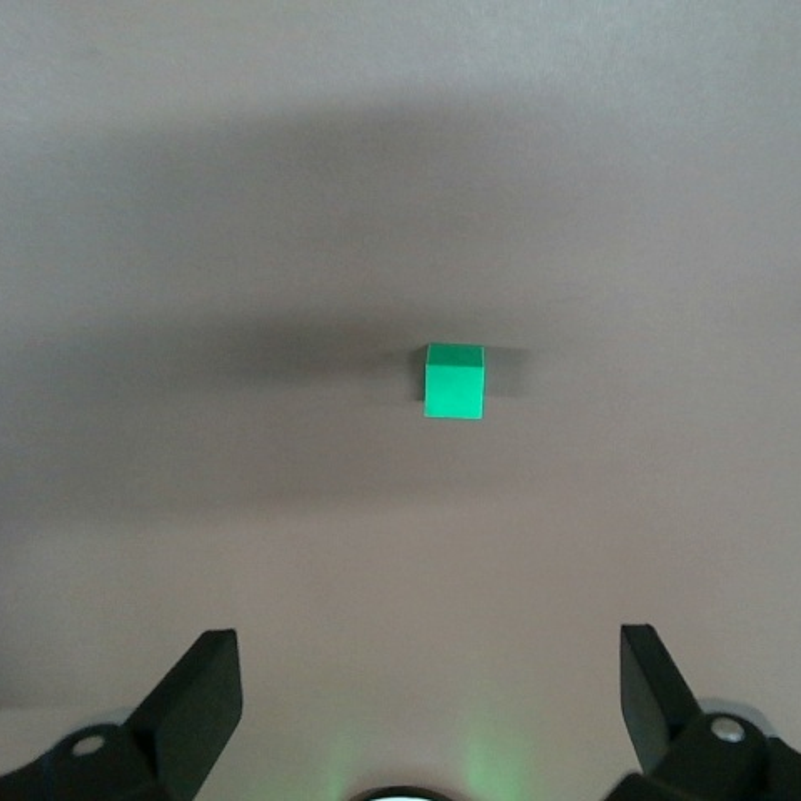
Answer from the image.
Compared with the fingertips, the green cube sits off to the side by 0.1 centimeters right.
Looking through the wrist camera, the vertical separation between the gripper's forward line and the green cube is 5.6 centimeters up.
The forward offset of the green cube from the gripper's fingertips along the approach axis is 23.0 centimeters.
